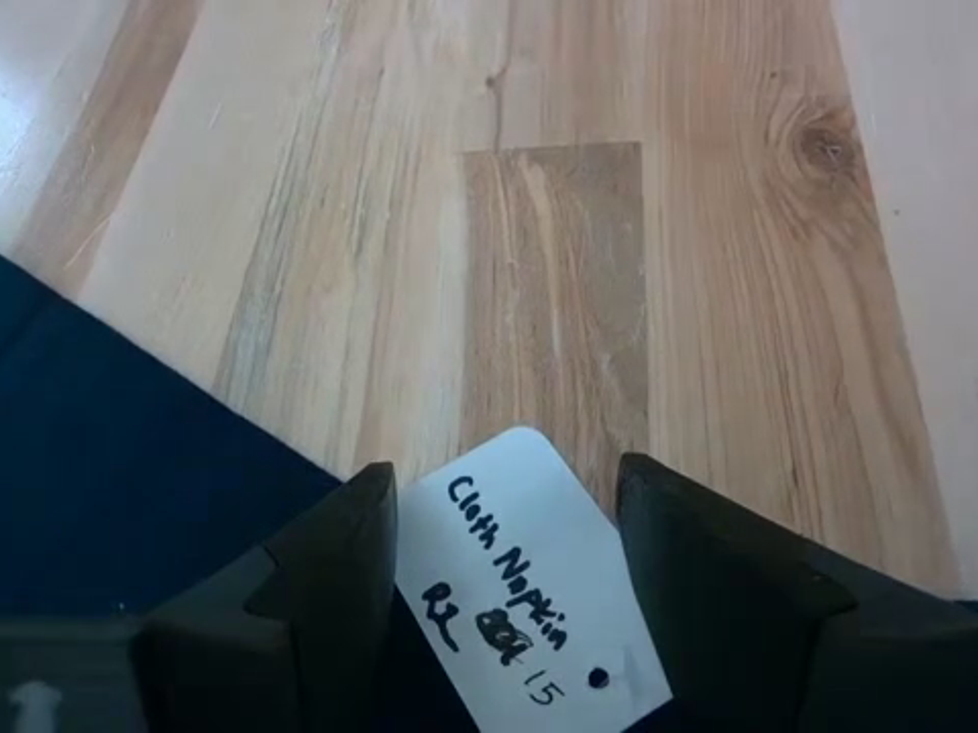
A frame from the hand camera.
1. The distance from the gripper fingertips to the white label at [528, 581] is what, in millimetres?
Approx. 15 mm.
